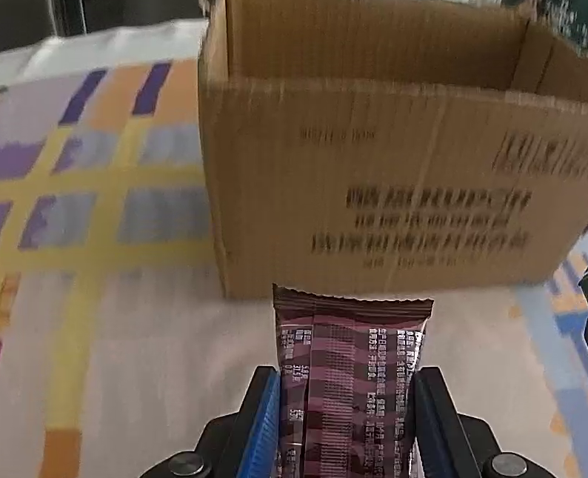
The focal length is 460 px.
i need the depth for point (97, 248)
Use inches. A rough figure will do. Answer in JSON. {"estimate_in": 12}
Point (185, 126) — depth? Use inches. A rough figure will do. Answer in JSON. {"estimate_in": 16}
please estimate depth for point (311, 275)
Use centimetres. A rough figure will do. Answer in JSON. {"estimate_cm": 26}
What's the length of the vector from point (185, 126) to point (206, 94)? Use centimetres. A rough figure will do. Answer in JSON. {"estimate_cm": 26}
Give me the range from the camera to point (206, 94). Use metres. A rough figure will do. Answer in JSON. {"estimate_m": 0.17}
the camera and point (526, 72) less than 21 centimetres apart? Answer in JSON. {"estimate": false}
